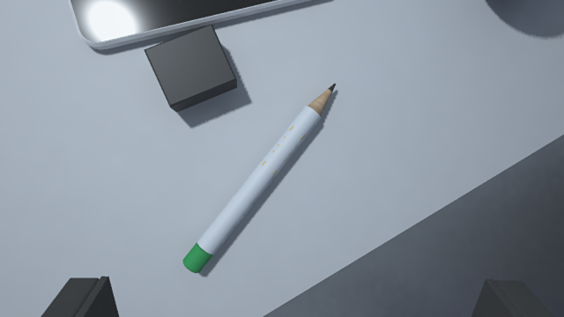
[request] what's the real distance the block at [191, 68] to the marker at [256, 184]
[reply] 2.9 in.
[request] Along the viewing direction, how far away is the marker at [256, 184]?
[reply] 7.6 in.
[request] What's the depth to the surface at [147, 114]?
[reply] 7.8 in.
